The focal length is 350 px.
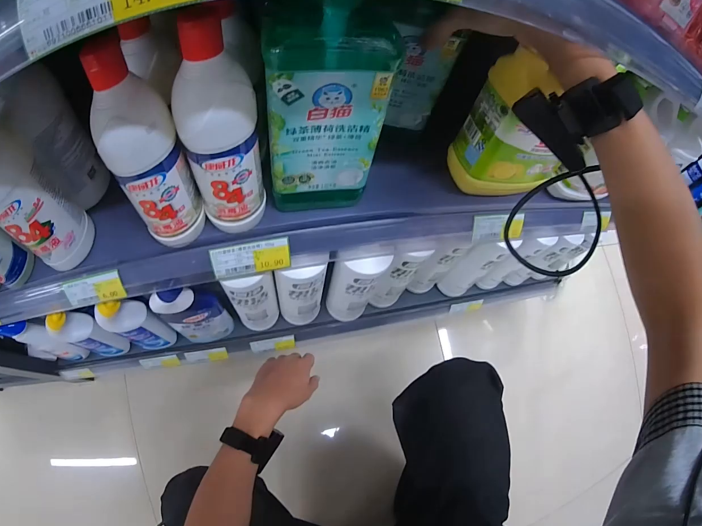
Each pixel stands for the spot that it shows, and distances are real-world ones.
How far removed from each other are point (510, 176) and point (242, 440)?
44.0cm

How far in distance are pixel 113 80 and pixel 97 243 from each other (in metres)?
0.231

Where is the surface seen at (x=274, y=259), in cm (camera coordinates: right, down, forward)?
(-8.1, -0.5, 36.3)

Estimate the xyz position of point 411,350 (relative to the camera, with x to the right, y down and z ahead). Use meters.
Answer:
(0.147, 0.211, 0.823)

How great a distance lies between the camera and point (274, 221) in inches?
14.13

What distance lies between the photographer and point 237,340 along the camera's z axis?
591 mm

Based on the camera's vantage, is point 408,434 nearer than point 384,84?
No

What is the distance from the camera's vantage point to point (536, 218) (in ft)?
1.533

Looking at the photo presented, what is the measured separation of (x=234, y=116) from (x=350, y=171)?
0.416 feet

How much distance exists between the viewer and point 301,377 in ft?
1.504

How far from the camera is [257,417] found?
14.75 inches

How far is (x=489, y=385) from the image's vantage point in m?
0.468

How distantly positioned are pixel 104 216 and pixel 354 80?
313 mm

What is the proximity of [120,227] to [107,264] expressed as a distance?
0.144 feet

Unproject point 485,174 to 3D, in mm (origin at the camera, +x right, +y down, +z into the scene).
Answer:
(151, -102, 363)

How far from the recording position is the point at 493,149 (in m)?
0.325

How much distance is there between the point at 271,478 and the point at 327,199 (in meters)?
0.615

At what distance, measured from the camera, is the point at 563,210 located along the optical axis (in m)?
0.468

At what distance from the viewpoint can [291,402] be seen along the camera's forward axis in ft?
1.352
